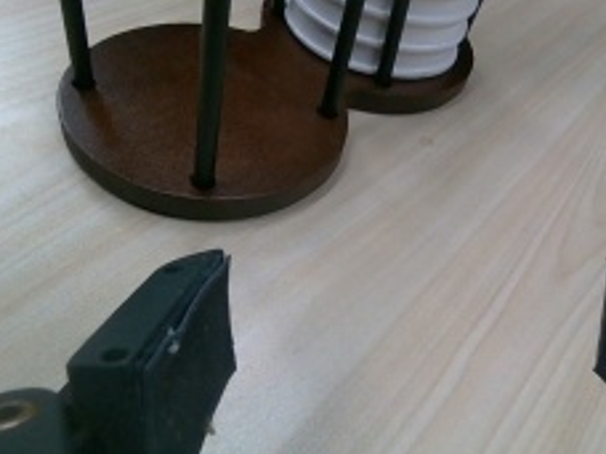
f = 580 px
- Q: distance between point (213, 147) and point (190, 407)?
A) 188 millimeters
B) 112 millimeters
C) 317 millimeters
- B)
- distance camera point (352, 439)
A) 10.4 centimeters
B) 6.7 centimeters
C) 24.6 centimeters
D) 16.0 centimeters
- D)
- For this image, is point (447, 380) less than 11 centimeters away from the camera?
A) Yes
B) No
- B)
